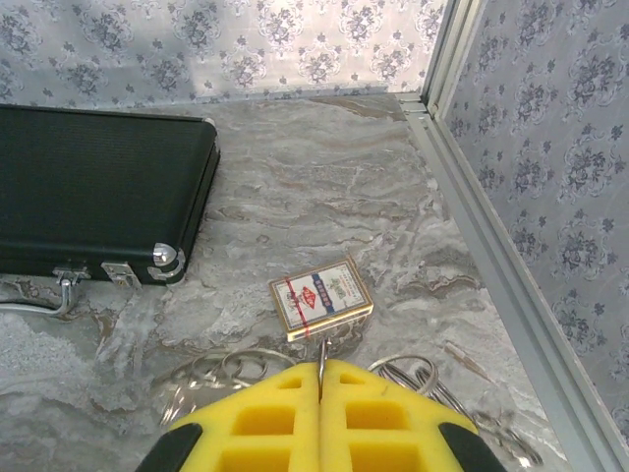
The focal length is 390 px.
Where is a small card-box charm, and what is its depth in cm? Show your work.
Position in the image: (319, 299)
Endpoints: (279, 312), (363, 283)
Size in pixels = √((363 - 279)² + (312 - 283)²) = 89 px
Actual size ≈ 8.8 cm
Distance = focal length × actual size / size in pixels = 390 × 8.8 / 89 = 38.6 cm
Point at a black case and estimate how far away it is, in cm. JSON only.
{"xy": [103, 191], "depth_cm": 38.3}
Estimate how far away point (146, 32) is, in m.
0.517
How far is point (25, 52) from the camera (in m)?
0.512
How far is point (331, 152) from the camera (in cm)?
52.9
